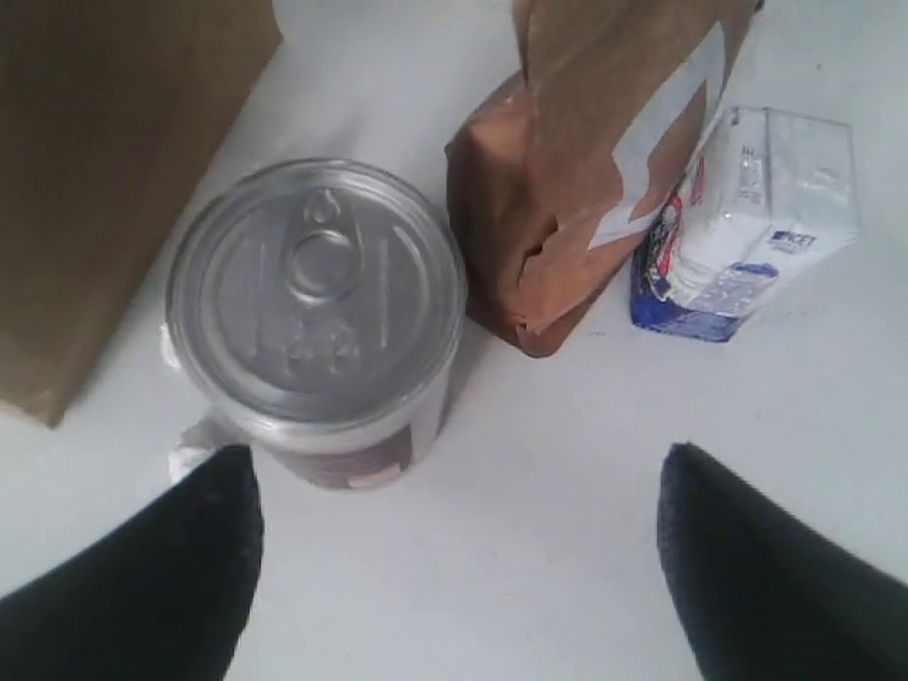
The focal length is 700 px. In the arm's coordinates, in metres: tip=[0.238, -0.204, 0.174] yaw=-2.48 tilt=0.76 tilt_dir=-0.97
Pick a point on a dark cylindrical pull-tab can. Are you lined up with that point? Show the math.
Dark cylindrical pull-tab can: pixel (315, 291)
Going straight down, the gripper lands at: (432, 554)
Offset right in the image ≈ -0.034 m
Offset up in the image ≈ 0.057 m
Image right, in the arm's axes = (cos(yaw), sin(yaw)) = (cos(-2.48), sin(-2.48)) = (-0.789, -0.614)
Image up, in the arm's axes = (-sin(yaw), cos(yaw)) = (0.614, -0.789)
Move = offset right * image right + offset up * image up = -0.034 * (-0.789, -0.614) + 0.057 * (0.614, -0.789) = (0.062, -0.024) m
New position = tip + move = (0.238, -0.204) + (0.062, -0.024) = (0.300, -0.228) m
Length of the move = sqrt(0.062^2 + (-0.024)^2) = 0.066 m
Lined up (within 0.02 m)? 0.066 >= 0.02, so no
